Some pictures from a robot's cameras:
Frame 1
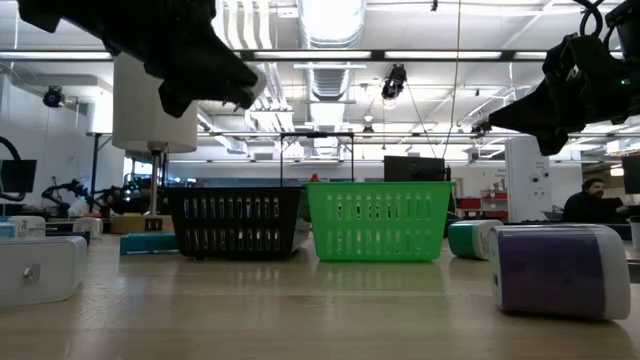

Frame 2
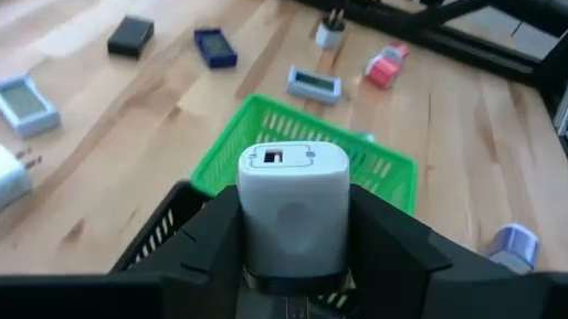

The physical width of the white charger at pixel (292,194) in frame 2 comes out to 2.5cm.
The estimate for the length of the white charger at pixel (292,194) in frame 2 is 3.5cm.
